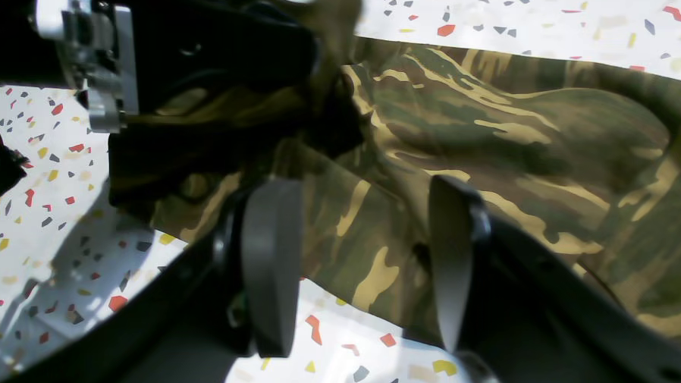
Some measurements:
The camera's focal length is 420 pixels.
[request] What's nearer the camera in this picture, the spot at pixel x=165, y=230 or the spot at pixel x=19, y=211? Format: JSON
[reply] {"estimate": "spot at pixel x=165, y=230"}
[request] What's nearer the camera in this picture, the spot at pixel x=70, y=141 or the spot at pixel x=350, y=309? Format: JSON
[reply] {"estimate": "spot at pixel x=350, y=309"}
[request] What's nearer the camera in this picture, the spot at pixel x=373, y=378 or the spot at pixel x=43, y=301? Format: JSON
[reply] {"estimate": "spot at pixel x=373, y=378"}
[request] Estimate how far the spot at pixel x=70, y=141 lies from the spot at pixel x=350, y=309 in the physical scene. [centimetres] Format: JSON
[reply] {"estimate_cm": 31.6}
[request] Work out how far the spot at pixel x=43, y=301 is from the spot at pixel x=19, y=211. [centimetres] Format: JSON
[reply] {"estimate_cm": 9.9}
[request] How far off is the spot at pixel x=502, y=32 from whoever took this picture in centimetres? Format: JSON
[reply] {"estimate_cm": 35.0}
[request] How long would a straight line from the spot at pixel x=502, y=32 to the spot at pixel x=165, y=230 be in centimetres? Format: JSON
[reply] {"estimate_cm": 31.7}
